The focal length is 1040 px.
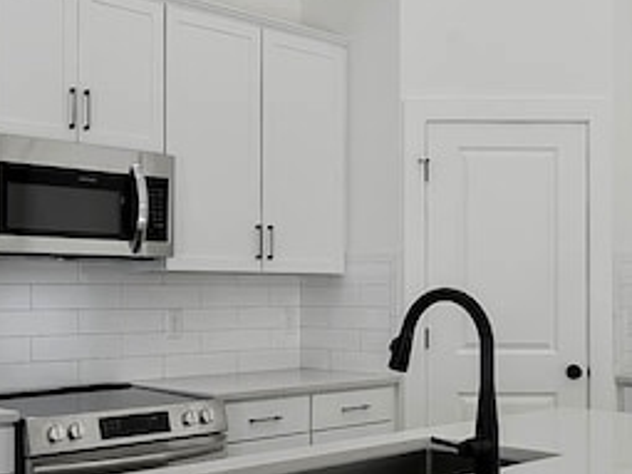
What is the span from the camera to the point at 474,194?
4.68 metres

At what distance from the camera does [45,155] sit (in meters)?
3.68

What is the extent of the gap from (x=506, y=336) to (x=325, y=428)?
943 mm

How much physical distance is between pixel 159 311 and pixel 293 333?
0.83 meters

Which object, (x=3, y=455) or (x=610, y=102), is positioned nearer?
(x=3, y=455)

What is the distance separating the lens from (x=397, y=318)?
466cm

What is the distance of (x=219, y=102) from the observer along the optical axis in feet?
14.4

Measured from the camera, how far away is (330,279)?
4983mm

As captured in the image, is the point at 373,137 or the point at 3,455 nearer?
the point at 3,455

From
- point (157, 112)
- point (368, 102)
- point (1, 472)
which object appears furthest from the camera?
point (368, 102)

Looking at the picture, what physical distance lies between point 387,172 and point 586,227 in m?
0.93

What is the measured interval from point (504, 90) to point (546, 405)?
143 cm

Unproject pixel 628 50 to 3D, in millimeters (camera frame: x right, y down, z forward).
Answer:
(1443, -857, 4761)

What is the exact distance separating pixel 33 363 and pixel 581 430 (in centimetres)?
230

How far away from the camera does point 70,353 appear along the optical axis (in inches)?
164

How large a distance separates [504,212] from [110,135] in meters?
1.79

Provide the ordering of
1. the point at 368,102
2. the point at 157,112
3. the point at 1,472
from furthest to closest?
the point at 368,102, the point at 157,112, the point at 1,472

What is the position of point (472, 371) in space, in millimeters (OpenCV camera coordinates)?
(704, 602, 4624)

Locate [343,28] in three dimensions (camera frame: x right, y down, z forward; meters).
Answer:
(0.14, -1.00, 5.02)

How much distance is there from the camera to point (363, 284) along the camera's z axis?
4.85 metres

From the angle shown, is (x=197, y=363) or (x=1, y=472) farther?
(x=197, y=363)

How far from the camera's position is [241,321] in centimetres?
486

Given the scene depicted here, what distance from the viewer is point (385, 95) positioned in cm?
480
